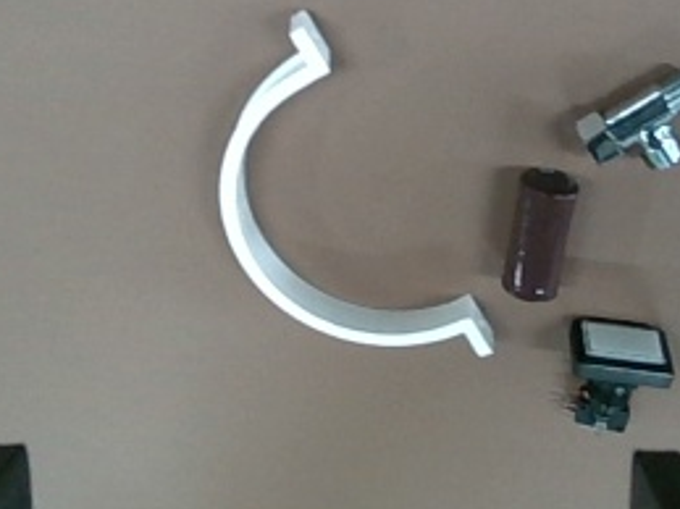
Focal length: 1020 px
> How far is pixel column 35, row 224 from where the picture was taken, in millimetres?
approx. 548mm
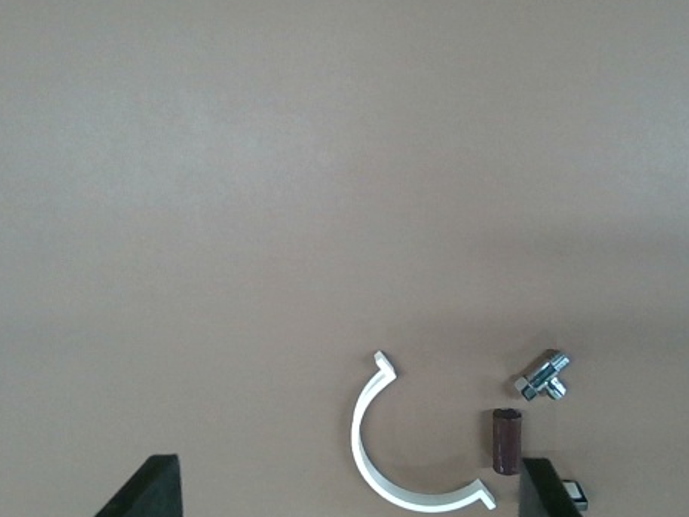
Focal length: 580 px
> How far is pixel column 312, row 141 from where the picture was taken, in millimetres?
approx. 569mm
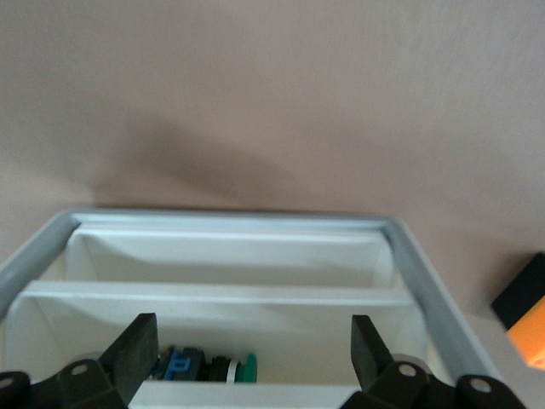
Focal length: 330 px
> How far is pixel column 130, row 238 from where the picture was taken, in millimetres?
approx. 266mm
